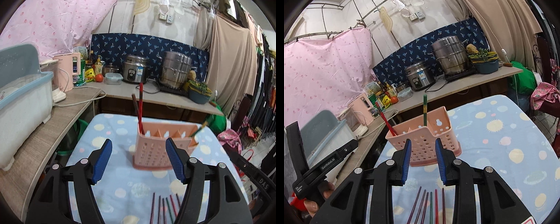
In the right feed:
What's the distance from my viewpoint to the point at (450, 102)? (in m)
Around 0.808 m.

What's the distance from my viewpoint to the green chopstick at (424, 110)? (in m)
Around 0.228 m.

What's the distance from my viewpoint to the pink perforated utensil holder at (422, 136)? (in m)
Around 0.267 m.

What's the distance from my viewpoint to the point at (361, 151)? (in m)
Around 0.472 m.

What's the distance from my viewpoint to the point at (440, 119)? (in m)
Around 0.306 m.

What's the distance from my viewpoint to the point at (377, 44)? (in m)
Around 1.126 m.

